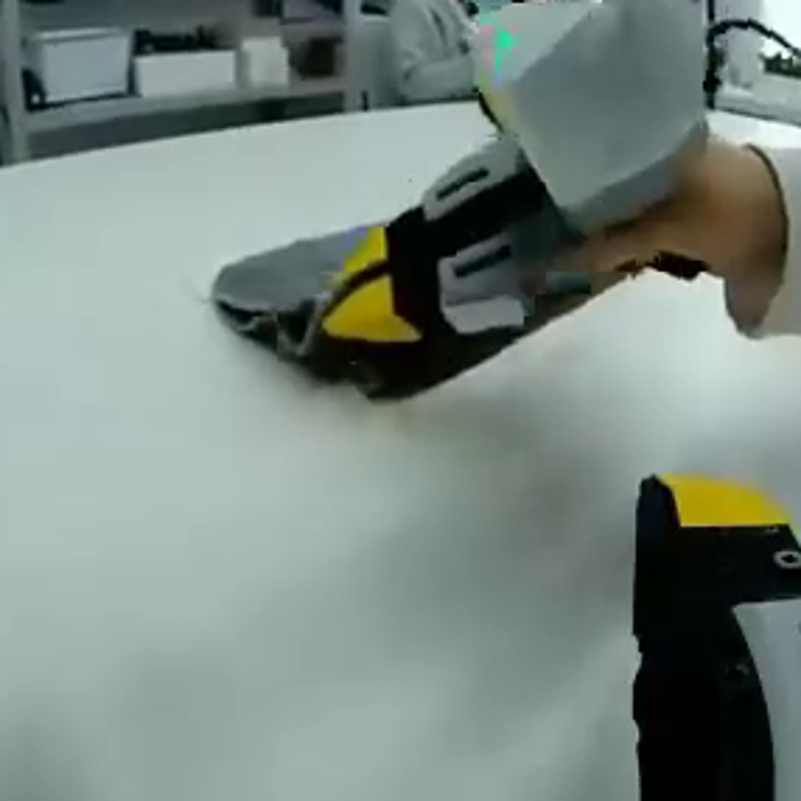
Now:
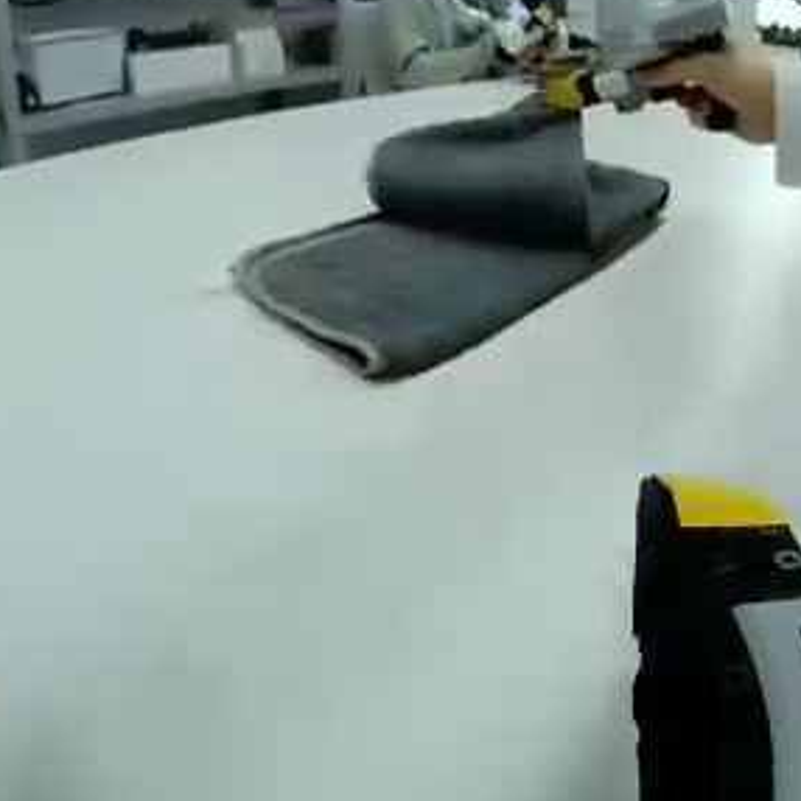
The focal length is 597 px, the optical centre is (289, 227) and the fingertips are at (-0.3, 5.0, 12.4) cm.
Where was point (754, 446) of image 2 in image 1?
[741, 466]
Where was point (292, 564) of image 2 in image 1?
[291, 571]
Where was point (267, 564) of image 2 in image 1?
[266, 570]
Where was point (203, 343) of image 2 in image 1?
[199, 352]
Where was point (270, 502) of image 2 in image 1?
[269, 511]
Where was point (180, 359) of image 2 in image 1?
[180, 367]
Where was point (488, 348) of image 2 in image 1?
[486, 369]
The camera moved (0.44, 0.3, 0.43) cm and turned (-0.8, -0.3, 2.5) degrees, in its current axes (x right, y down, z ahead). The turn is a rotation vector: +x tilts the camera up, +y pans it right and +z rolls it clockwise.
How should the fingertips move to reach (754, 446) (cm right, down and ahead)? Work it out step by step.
Match in image 1: (741, 466)
Lens distortion: too large to triangulate
Depth ≈ 18.1 cm
Right of the camera ≈ 19.6 cm
Down from the camera ≈ 9.3 cm
From the fingertips = (right, down, depth) − fingertips = (19.6, 9.3, 18.1) − (-0.3, 5.0, 12.4) = (19.9, 4.3, 5.7) cm
If I closed now, would that point be between the fingertips? no
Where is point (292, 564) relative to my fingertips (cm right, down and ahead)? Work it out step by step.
Match in image 1: (291, 571)
Lens distortion: too large to triangulate
Depth ≈ 17.3 cm
Right of the camera ≈ 0.1 cm
Down from the camera ≈ 11.0 cm
From the fingertips = (right, down, depth) − fingertips = (0.1, 11.0, 17.3) − (-0.3, 5.0, 12.4) = (0.4, 6.0, 4.9) cm
If I closed now, would that point be between the fingertips? no
